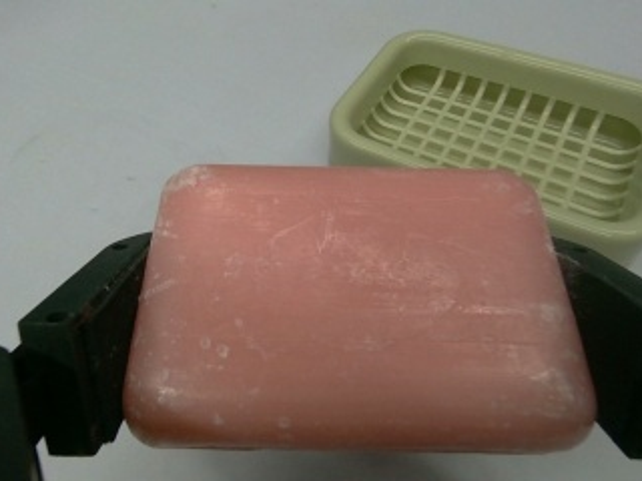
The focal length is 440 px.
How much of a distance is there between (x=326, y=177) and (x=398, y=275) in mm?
24

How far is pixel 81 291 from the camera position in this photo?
0.226 ft

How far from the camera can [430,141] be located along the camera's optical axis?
18.5 cm

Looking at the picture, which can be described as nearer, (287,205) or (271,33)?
(287,205)

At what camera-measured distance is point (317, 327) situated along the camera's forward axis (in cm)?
6.8

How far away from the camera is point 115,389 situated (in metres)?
0.070

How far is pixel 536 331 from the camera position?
0.226ft

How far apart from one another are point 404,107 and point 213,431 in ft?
0.569

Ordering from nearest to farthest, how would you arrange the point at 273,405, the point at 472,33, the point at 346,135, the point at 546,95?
the point at 273,405
the point at 346,135
the point at 546,95
the point at 472,33

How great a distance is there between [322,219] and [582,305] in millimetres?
48

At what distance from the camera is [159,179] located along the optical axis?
20.5 cm

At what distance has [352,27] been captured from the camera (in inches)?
10.42

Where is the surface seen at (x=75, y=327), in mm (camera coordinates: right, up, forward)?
(-36, -13, 62)

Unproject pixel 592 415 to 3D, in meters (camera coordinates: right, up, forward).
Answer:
(0.041, -0.026, 0.066)

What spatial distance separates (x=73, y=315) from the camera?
6.2cm

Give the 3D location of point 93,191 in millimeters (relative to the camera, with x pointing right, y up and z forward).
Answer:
(-109, 24, 204)

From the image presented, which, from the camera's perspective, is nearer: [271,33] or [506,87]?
[506,87]

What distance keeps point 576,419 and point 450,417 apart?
0.061ft

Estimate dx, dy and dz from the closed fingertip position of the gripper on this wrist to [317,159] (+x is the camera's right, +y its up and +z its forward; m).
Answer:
(-0.007, 0.045, 0.093)

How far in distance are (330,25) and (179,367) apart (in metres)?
0.254

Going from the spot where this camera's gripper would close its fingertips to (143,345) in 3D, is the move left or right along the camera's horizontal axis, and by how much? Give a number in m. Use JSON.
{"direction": "left", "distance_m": 0.033}

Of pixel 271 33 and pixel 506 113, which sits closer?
pixel 506 113

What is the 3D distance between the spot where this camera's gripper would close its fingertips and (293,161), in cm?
10.5

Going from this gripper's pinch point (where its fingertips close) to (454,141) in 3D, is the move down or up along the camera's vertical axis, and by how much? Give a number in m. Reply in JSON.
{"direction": "up", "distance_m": 0.048}

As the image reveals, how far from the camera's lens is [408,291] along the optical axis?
0.235 ft

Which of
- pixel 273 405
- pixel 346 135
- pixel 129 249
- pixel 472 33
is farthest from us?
pixel 472 33

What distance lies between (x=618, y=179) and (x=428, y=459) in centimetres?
12.5
